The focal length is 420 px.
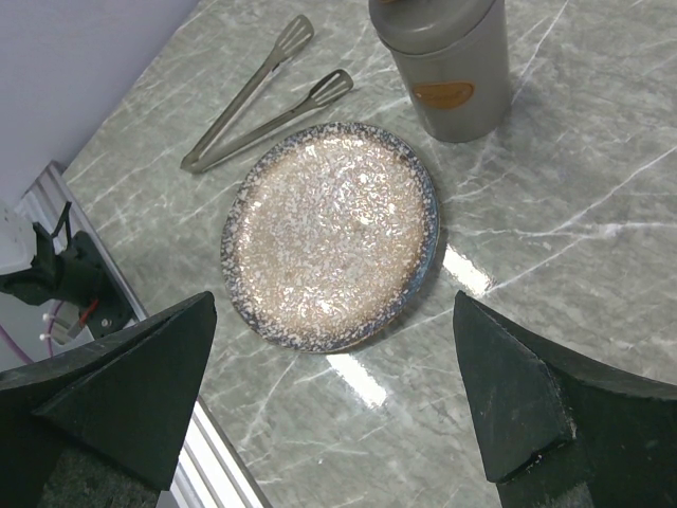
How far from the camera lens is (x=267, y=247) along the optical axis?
1.684ft

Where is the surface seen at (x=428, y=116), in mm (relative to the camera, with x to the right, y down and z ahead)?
(85, -138, 426)

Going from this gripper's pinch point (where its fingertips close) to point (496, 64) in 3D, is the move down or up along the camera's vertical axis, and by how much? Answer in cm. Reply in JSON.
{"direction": "up", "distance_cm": 18.1}

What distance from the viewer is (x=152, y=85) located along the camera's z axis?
71.1cm

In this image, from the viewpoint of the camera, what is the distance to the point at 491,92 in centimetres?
38.5

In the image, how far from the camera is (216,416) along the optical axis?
0.491m

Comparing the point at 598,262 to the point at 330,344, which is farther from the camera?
the point at 330,344

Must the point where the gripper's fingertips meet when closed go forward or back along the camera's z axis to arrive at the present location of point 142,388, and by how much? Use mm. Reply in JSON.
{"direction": "back", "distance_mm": 51}

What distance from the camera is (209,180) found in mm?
595

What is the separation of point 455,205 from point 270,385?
0.943 ft

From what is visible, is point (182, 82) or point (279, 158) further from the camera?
point (182, 82)

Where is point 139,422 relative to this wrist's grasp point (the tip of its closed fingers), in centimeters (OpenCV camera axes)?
(-4.3, 2.2, -5.2)

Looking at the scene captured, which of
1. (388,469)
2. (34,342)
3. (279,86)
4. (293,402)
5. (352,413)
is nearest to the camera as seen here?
(388,469)

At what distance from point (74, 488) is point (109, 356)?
0.025 meters

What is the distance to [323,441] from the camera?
0.432 meters

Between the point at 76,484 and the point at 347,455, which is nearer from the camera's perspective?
the point at 76,484

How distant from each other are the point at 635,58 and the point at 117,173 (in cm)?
72.4

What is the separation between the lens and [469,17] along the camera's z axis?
0.304 metres

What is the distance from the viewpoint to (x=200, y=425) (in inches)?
19.44

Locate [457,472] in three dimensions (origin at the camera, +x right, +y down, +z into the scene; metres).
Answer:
(0.102, 0.201, 0.377)

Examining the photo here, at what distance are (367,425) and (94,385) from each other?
14.84 inches

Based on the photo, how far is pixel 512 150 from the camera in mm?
436

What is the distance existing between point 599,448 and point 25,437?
87 mm

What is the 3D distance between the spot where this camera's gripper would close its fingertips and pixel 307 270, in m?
0.336

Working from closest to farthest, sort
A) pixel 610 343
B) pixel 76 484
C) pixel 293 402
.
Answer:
pixel 76 484 < pixel 610 343 < pixel 293 402

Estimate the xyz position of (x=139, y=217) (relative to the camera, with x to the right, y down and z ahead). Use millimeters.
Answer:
(-318, -53, 635)

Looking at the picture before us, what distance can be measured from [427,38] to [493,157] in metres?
0.171
